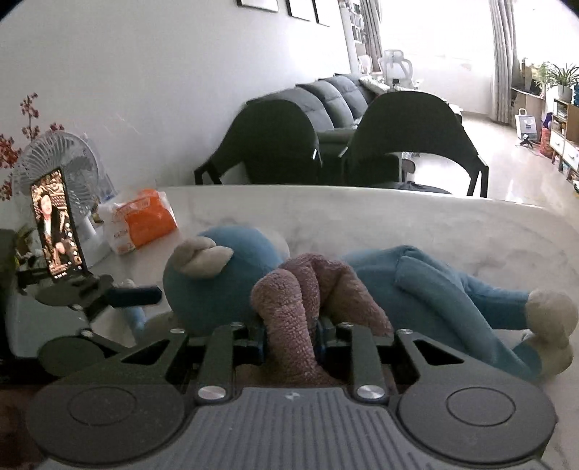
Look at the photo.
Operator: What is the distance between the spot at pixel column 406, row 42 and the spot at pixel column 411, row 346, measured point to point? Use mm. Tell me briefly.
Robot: ~4780 millimeters
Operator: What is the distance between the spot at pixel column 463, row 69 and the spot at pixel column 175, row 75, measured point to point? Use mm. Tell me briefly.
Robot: ~4258 millimeters
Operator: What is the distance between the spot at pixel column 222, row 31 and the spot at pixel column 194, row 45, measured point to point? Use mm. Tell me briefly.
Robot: ~311 millimeters
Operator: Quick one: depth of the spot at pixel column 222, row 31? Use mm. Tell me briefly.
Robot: Somewhere near 1259 millimeters.
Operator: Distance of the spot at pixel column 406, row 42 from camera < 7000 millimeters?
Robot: Yes.
